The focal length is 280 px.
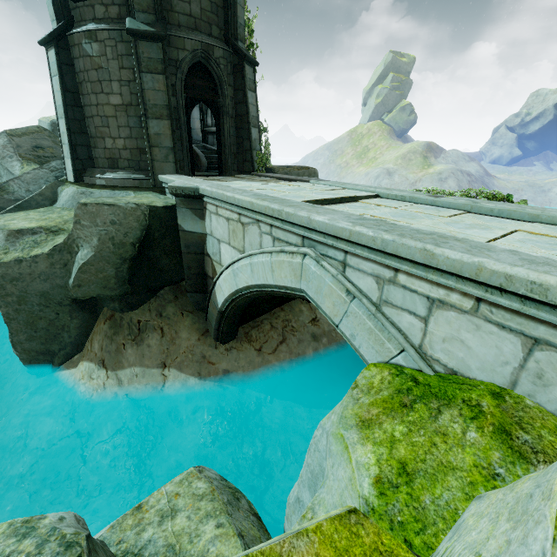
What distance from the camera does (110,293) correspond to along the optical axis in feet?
25.1

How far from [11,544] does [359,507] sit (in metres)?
2.97

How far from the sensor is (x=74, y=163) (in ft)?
31.7

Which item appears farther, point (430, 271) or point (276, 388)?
point (276, 388)

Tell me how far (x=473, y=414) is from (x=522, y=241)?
2623mm

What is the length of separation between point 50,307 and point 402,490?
9221 millimetres

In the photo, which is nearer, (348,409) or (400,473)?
(400,473)

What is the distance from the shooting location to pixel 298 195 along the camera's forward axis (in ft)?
19.9

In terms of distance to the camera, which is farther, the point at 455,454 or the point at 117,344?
the point at 117,344

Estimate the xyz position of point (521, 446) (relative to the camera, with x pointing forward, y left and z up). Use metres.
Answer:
(2.11, -1.85, -1.28)

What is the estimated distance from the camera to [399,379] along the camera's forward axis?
2912mm

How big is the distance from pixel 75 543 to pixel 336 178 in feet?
194

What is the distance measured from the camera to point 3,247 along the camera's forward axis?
7.59 m

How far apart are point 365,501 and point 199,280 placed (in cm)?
674

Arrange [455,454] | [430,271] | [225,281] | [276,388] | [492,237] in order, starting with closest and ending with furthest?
[455,454] → [430,271] → [492,237] → [225,281] → [276,388]

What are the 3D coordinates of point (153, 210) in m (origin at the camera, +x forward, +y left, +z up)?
(7.21, 3.23, 1.77)

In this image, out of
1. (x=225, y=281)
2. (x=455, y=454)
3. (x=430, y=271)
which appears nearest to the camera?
(x=455, y=454)

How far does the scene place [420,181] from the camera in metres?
39.3

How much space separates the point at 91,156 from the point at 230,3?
7.00m

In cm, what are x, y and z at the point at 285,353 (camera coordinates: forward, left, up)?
(874, -23, -236)

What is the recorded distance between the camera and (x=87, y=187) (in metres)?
9.85

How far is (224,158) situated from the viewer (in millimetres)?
10867

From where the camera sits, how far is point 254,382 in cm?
800
